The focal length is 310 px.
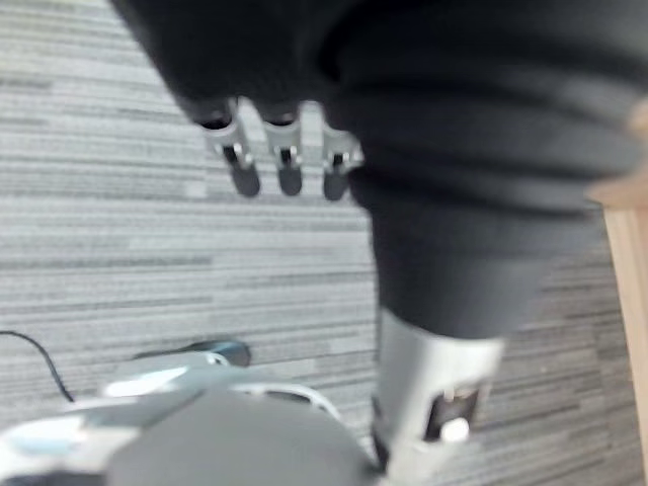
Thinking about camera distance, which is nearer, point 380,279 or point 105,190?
point 380,279

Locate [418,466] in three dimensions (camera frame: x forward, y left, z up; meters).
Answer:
(0.094, -0.027, -0.067)

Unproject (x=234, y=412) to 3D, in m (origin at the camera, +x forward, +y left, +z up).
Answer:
(0.123, 0.039, -0.066)

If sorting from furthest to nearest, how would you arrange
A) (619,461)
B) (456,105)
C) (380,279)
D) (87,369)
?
(619,461) > (87,369) > (380,279) > (456,105)

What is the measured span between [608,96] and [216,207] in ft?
1.983

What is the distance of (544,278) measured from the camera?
0.219 ft

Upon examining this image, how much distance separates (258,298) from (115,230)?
0.272 meters

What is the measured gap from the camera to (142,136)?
22.66 inches

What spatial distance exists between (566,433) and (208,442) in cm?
94.1

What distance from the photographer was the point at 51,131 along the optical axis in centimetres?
53.7

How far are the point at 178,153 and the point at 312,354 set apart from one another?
0.460 meters

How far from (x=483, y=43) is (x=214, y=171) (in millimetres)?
619

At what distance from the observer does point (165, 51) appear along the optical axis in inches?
2.46

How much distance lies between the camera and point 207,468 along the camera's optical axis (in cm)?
10.0

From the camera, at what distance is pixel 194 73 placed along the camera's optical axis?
0.065 m

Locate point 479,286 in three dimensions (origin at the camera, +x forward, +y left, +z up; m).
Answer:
(0.062, -0.030, -0.008)

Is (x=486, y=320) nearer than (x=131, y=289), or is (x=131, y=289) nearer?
(x=486, y=320)

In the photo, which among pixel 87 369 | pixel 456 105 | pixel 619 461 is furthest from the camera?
pixel 619 461

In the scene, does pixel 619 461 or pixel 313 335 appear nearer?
pixel 313 335

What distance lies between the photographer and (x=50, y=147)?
532mm

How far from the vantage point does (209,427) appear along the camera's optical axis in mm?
115

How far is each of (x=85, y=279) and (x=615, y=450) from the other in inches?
49.18

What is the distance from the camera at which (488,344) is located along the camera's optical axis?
0.233 feet
